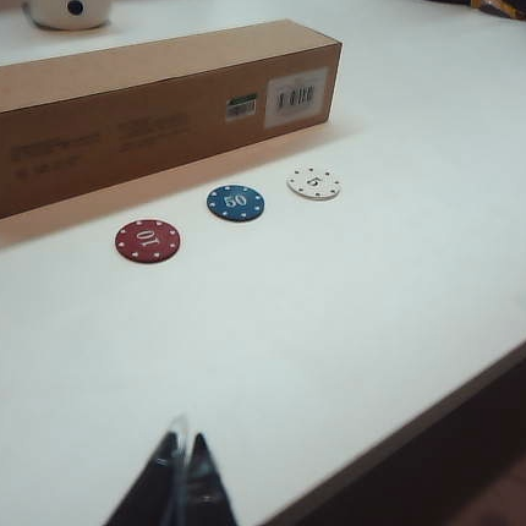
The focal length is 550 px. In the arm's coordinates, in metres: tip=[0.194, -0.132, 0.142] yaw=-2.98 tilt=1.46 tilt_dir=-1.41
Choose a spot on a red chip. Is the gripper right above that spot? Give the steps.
Red chip: at (148, 241)
Going straight down, the gripper lands: below the image
Gap right in the image ≈ -0.043 m
Gap up in the image ≈ 0.214 m
Image right, in the arm's axes = (cos(yaw), sin(yaw)) = (cos(-2.98), sin(-2.98)) = (-0.987, -0.161)
Image up, in the arm's axes = (-sin(yaw), cos(yaw)) = (0.161, -0.987)
Move = gap right × image right + gap up × image up = -0.043 × (-0.987, -0.161) + 0.214 × (0.161, -0.987) = (0.077, -0.204) m
Goal = tip + move = (0.194, -0.132) + (0.077, -0.204) = (0.271, -0.336) m
Length of the move = √(0.077² + (-0.204)²) = 0.218 m
Lined up (within 0.02 m)? 0.218 ≥ 0.02, so no
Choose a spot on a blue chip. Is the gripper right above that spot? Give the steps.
Blue chip: at (236, 202)
Going straight down, the gripper lands: below the image
Gap right in the image ≈ 0.009 m
Gap up in the image ≈ 0.261 m
Image right, in the arm's axes = (cos(yaw), sin(yaw)) = (cos(-2.98), sin(-2.98)) = (-0.987, -0.161)
Image up, in the arm's axes = (-sin(yaw), cos(yaw)) = (0.161, -0.987)
Move = gap right × image right + gap up × image up = 0.009 × (-0.987, -0.161) + 0.261 × (0.161, -0.987) = (0.033, -0.259) m
Goal = tip + move = (0.194, -0.132) + (0.033, -0.259) = (0.227, -0.391) m
Length of the move = √(0.033² + (-0.259)²) = 0.261 m
Lined up (within 0.02 m)? 0.261 ≥ 0.02, so no
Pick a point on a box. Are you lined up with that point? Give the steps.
Box: at (135, 109)
Going straight down, the gripper lands: below the image
Gap right in the image ≈ -0.057 m
Gap up in the image ≈ 0.283 m
Image right, in the arm's axes = (cos(yaw), sin(yaw)) = (cos(-2.98), sin(-2.98)) = (-0.987, -0.161)
Image up, in the arm's axes = (-sin(yaw), cos(yaw)) = (0.161, -0.987)
Move = gap right × image right + gap up × image up = -0.057 × (-0.987, -0.161) + 0.283 × (0.161, -0.987) = (0.102, -0.270) m
Goal = tip + move = (0.194, -0.132) + (0.102, -0.270) = (0.296, -0.402) m
Length of the move = √(0.102² + (-0.270)²) = 0.289 m
Lined up (within 0.02 m)? 0.289 ≥ 0.02, so no
